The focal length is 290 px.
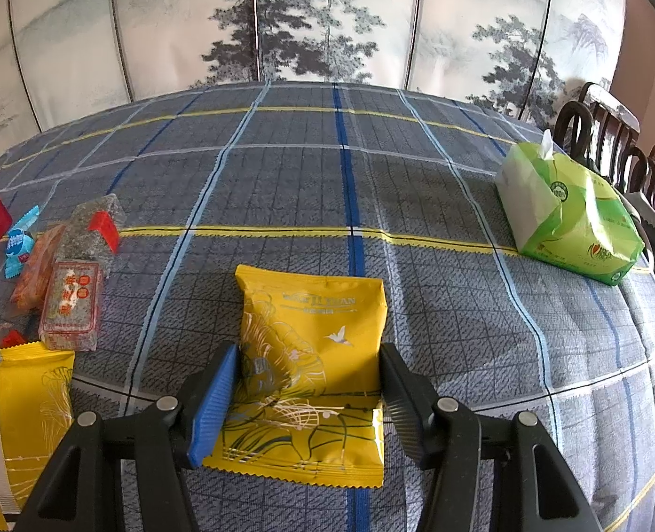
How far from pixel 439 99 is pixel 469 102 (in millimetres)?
647

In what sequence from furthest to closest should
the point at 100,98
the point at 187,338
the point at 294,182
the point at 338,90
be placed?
the point at 100,98, the point at 338,90, the point at 294,182, the point at 187,338

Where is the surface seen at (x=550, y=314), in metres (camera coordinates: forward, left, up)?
(0.145, -0.147, -0.030)

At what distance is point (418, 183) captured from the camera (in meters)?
0.22

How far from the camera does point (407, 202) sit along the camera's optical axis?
0.659 feet

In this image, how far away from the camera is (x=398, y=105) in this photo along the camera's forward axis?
1.149 ft

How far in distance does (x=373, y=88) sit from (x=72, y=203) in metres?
0.44

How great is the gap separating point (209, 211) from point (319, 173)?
89 millimetres

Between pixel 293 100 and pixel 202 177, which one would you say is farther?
pixel 293 100

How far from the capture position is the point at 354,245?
0.556 feet

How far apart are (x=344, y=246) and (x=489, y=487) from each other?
0.491 ft

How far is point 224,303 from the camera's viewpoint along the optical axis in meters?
0.14

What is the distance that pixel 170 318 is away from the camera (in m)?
0.13

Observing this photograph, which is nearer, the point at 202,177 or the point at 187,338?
the point at 187,338

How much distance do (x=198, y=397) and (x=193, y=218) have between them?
137mm

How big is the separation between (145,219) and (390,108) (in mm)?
320

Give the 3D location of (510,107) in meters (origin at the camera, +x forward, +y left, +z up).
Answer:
(0.826, -0.717, 0.608)

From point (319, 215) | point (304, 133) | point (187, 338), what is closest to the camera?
point (187, 338)

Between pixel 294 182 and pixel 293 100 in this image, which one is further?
pixel 293 100

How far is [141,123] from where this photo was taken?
299mm

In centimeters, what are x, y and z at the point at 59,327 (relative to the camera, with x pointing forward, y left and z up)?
(9.2, 12.8, -3.0)

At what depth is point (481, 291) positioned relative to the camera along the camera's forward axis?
15.3 cm

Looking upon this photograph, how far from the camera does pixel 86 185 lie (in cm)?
20.6
